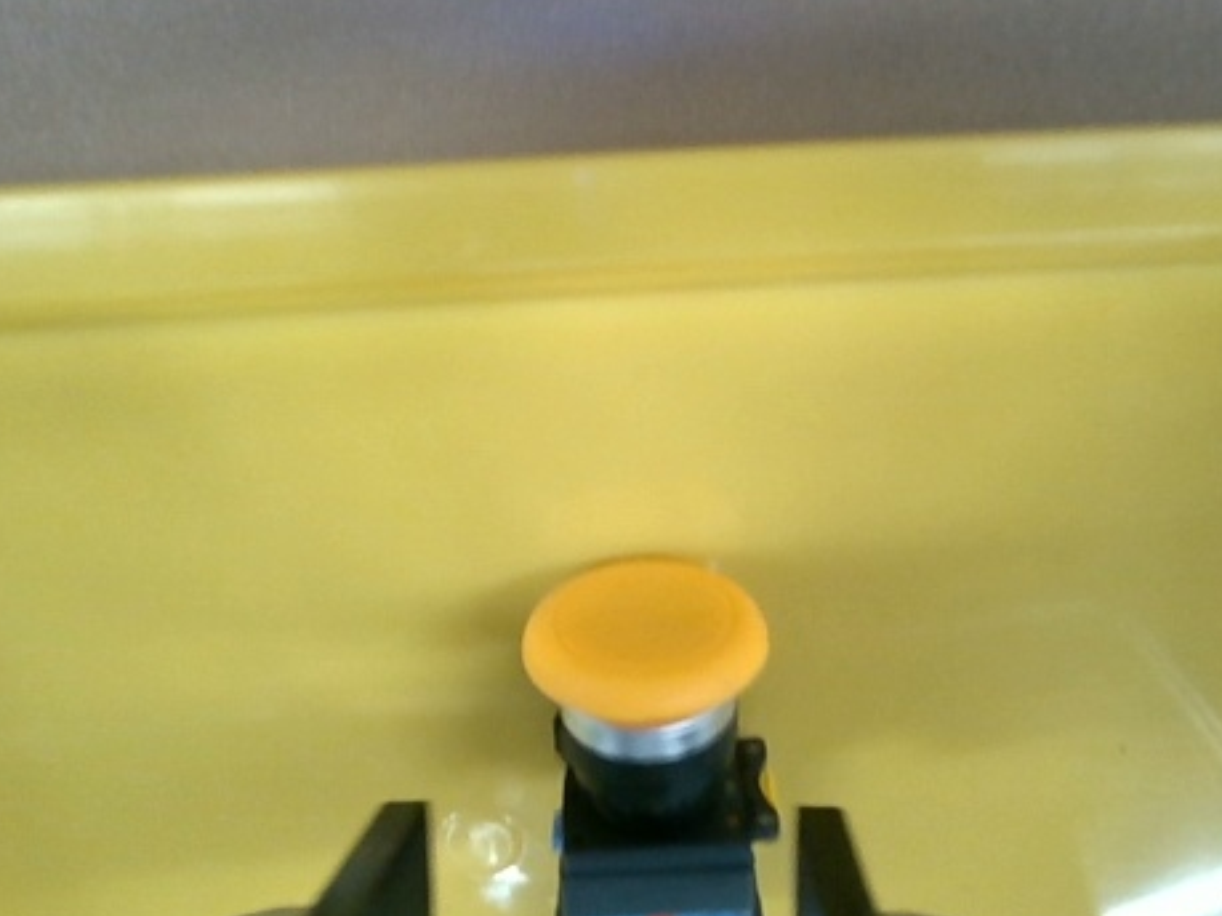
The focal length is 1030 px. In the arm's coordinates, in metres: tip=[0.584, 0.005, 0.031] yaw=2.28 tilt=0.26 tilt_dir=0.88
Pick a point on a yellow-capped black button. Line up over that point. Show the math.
Yellow-capped black button: pixel (650, 762)
Where the gripper would land: (620, 842)
Gap right in the image ~ 0.006 m
Gap up in the image ~ 0.016 m
Image right, in the arm's axes = (cos(yaw), sin(yaw)) = (cos(2.28), sin(2.28)) = (-0.651, 0.759)
Image up, in the arm's axes = (-sin(yaw), cos(yaw)) = (-0.759, -0.651)
Move = gap right * image right + gap up * image up = 0.006 * (-0.651, 0.759) + 0.016 * (-0.759, -0.651) = (-0.016, -0.006) m
Goal = tip + move = (0.584, 0.005) + (-0.016, -0.006) = (0.568, -0.001) m
Distance to move = sqrt((-0.016)**2 + (-0.006)**2) = 0.017 m
Already lined up (within 0.02 m)? 0.017 < 0.02, so yes
